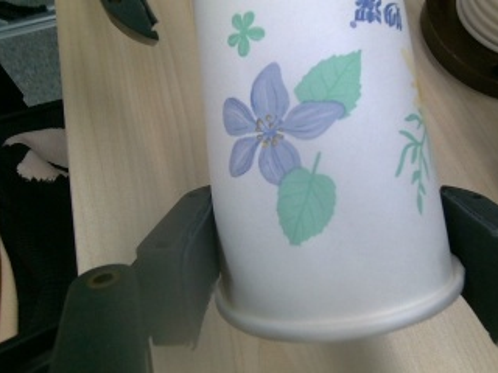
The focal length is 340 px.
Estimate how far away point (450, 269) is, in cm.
6.6
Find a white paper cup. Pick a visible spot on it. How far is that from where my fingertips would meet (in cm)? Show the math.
Where the fingertips would meet: at (326, 205), depth: about 11.2 cm
White paper cup: at (343, 271), depth: about 5.5 cm
Ahead = object depth - fingertip depth = 5.5 - 11.2 = -5.7 cm
Right of the fingertips: about -0.2 cm
Down from the fingertips: about 0.7 cm
Total distance = sqrt(ahead^2 + right^2 + down^2) = sqrt((-5.7)^2 + (-0.2)^2 + 0.7^2) = 5.7 cm
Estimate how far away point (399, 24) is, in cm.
6.5
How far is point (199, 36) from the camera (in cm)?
6.9
